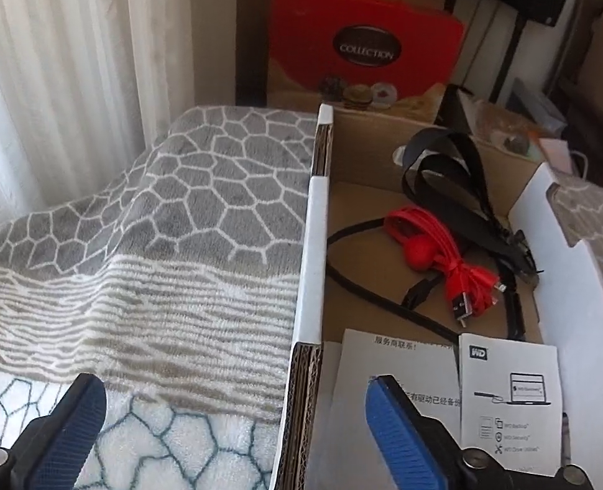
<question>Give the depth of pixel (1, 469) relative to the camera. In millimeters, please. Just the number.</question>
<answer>48</answer>
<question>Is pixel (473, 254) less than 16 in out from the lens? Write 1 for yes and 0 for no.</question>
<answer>1</answer>
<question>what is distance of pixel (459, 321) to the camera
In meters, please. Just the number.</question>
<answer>0.217</answer>
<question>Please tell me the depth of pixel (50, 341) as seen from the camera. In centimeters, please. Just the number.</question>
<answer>22.0</answer>
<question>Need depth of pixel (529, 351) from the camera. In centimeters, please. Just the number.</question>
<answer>19.7</answer>
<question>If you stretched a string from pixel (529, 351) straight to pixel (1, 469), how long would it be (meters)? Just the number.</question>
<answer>0.248</answer>
